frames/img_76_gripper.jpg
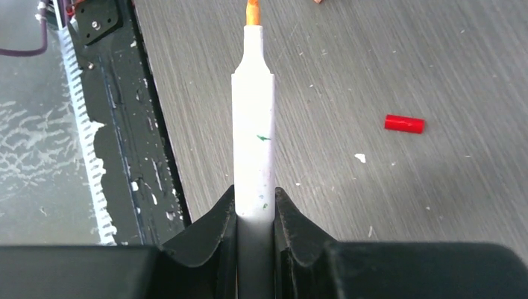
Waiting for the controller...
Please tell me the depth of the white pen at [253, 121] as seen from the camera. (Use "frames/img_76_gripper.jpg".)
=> The photo places the white pen at [253, 121] at a depth of 3.7 inches.
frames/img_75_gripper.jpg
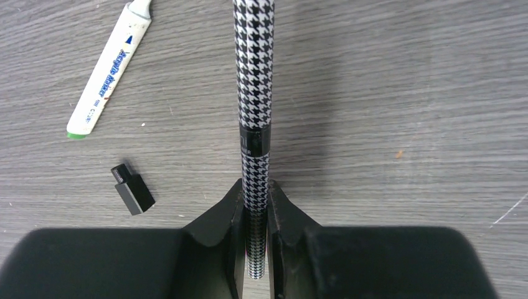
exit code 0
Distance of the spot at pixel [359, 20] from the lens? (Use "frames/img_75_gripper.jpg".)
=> The distance between the lens and the spot at pixel [359, 20] is 4.3 inches.
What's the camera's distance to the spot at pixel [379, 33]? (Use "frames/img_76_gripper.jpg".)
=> The distance between the lens and the spot at pixel [379, 33] is 11.4 inches.
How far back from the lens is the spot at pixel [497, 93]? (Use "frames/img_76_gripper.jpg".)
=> The range from the camera to the spot at pixel [497, 93] is 9.9 inches.
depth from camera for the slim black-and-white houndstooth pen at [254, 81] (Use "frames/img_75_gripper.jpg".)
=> The slim black-and-white houndstooth pen at [254, 81] has a depth from the camera of 2.9 inches.
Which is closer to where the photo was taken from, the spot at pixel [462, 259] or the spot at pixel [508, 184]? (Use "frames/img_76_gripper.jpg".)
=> Comparing the spot at pixel [462, 259] with the spot at pixel [508, 184], the nearer to the camera is the spot at pixel [462, 259].
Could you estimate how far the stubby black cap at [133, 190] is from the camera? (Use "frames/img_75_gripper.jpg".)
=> From where the picture was taken, the stubby black cap at [133, 190] is about 6.7 inches away.
